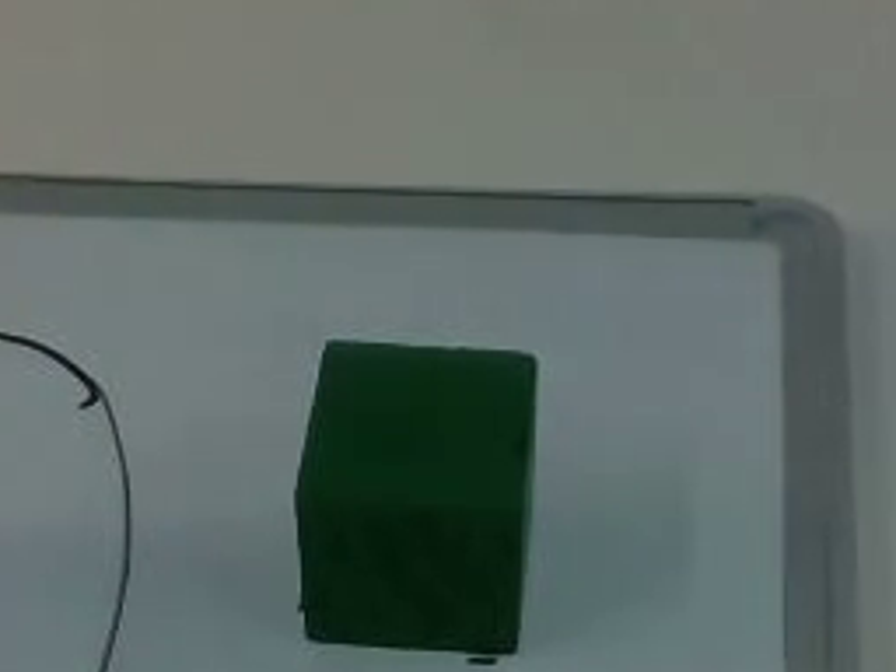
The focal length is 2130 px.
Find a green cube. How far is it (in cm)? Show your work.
Location: (421, 432)
Endpoints: (401, 644), (423, 348)
Span in the image = sqrt((423 - 401)**2 + (644 - 348)**2) = 297 px
Physical span ~ 6.7 cm
Distance = focal length * physical span / span in the image = 2130 * 6.7 / 297 = 48.1 cm
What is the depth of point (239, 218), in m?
0.591
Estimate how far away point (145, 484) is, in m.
0.523
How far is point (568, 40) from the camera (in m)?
0.647
